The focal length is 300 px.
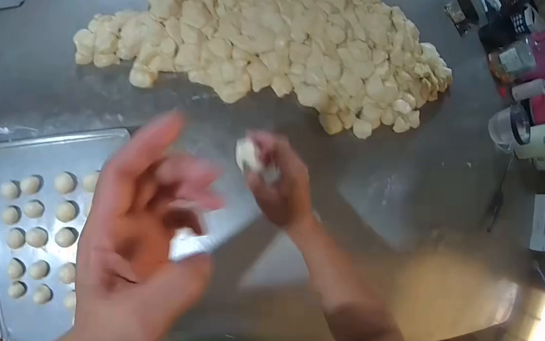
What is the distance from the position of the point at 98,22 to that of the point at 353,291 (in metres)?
0.657

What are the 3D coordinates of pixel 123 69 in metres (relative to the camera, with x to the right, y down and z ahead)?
(-0.279, -0.205, 0.517)

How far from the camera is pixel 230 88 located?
538 mm

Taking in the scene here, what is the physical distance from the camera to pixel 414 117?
627 millimetres

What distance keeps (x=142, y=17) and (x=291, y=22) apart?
11.19 inches

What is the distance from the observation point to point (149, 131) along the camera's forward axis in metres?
0.156

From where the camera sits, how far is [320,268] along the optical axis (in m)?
0.419

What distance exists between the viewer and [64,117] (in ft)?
1.563

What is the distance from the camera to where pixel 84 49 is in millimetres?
464

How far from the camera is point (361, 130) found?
0.595 meters

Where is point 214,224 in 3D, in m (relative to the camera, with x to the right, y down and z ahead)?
(-0.105, 0.099, 0.544)

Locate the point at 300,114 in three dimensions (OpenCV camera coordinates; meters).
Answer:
(0.057, -0.108, 0.583)

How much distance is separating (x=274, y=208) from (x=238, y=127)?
202mm

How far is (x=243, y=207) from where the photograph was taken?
552mm

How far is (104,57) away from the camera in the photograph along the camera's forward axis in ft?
1.596
